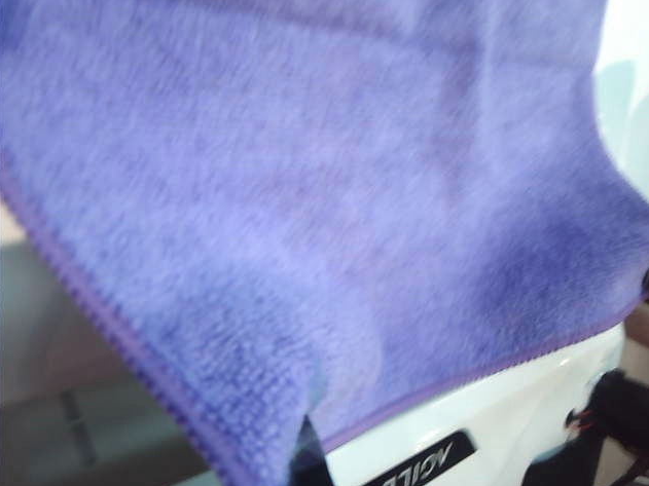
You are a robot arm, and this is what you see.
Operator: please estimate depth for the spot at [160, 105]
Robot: 12.6 centimeters
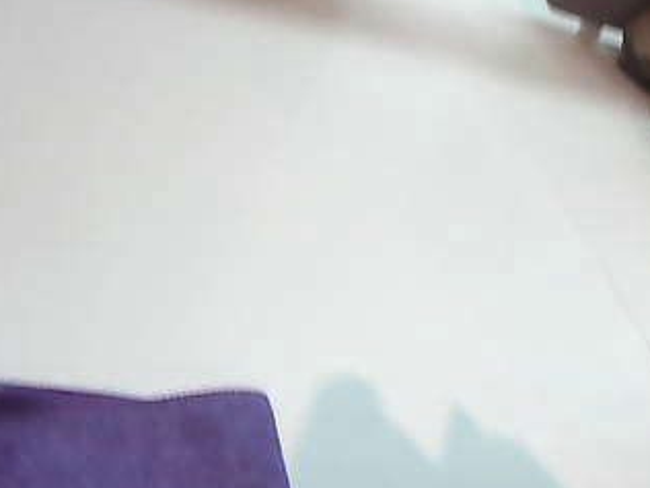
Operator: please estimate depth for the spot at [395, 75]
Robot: 76.8 centimeters
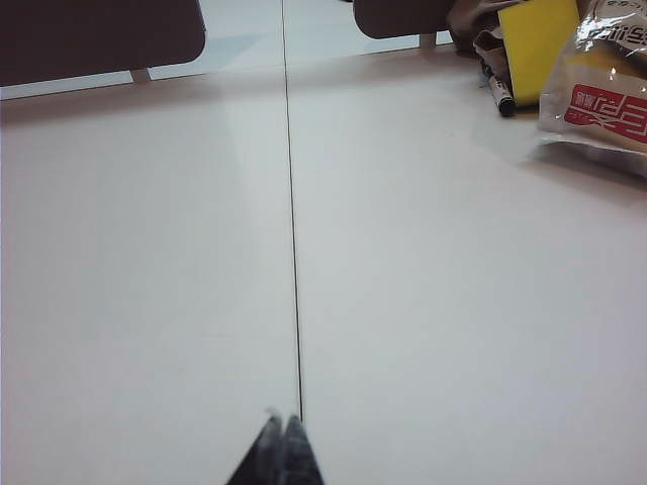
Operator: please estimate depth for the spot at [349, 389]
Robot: 23.0 centimeters
